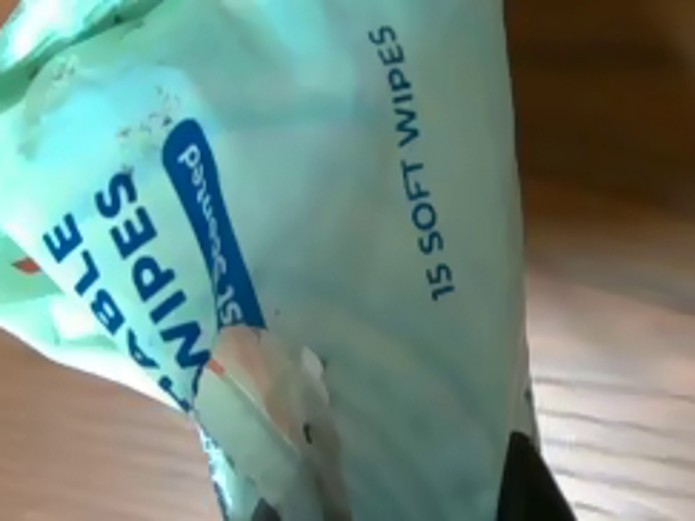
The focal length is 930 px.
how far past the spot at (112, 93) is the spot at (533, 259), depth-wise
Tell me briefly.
Around 6.5 cm, I think.
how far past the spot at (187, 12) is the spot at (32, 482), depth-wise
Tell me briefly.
Around 11.2 cm, I think.
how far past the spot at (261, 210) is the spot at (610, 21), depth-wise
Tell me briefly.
Around 5.5 cm, I think.
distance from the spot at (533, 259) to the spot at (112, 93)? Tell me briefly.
Best guess: 8.5 cm.
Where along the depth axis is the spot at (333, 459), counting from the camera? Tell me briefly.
That's 7.9 cm.
